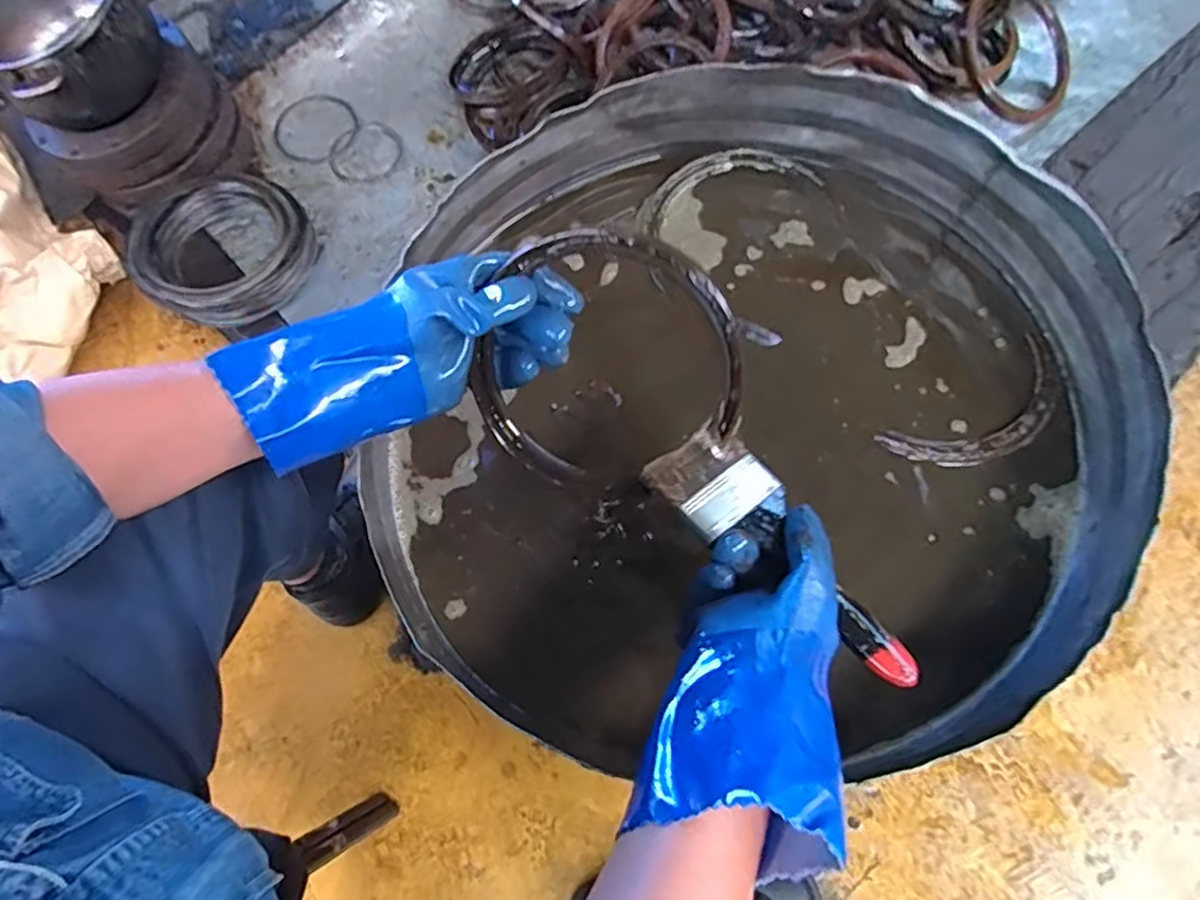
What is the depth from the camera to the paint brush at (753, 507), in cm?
41.6
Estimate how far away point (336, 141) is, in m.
0.993
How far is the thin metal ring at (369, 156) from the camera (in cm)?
97.7
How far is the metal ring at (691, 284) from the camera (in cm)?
44.0
